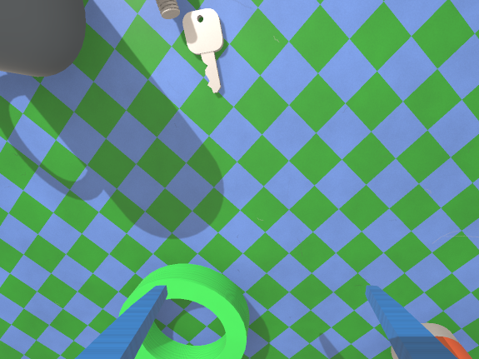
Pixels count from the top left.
TCP correction for the roll of tape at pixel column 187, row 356:
left 7.4 cm / down 14.9 cm
TCP correction for the key:
left 4.0 cm / up 11.4 cm
TCP correction for the spot at pixel column 79, row 186:
left 15.0 cm / up 1.4 cm
the spot at pixel column 45, row 252 L/R of the gripper:
left
the key forward separation from the gripper tips along the approach axis:
10.3 cm
distance from fingertips to the spot at pixel column 265, row 238:
10.8 cm
